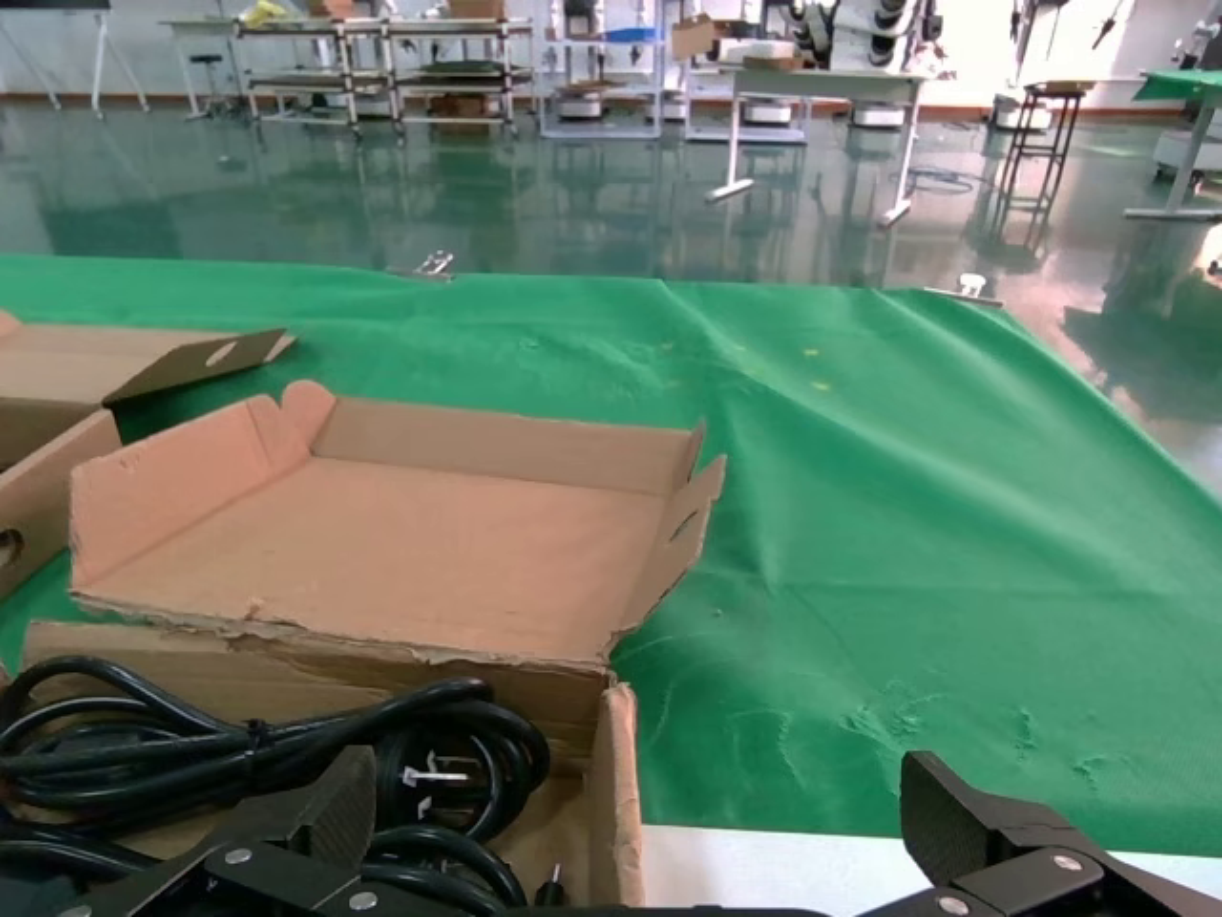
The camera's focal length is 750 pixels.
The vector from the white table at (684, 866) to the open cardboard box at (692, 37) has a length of 128.5 inches.
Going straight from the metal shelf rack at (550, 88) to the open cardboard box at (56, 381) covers 178.8 inches.
